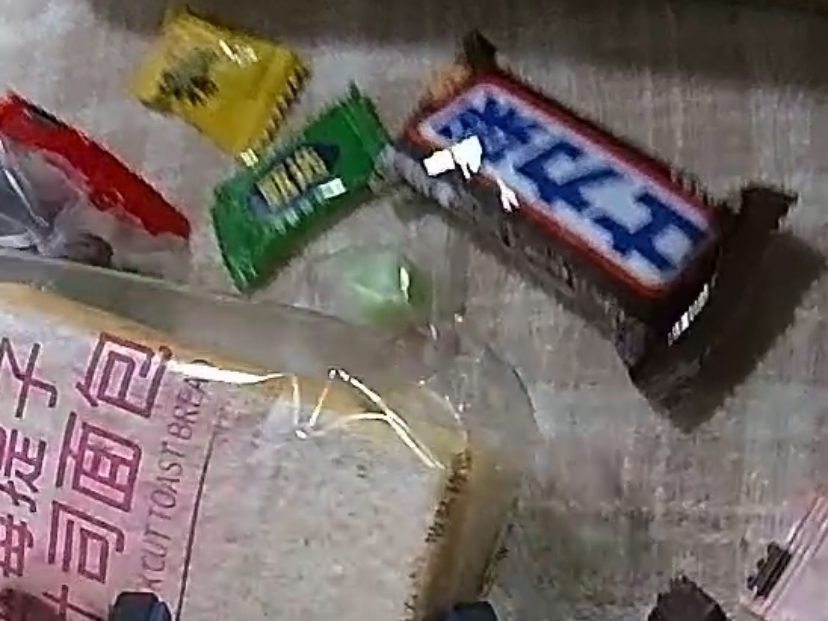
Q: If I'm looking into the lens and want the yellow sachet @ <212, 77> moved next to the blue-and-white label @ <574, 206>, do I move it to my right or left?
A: left
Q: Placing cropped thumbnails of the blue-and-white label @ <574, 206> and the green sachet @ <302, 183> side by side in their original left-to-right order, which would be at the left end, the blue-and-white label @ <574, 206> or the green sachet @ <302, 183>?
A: the green sachet
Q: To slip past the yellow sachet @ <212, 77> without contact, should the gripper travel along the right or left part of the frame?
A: right
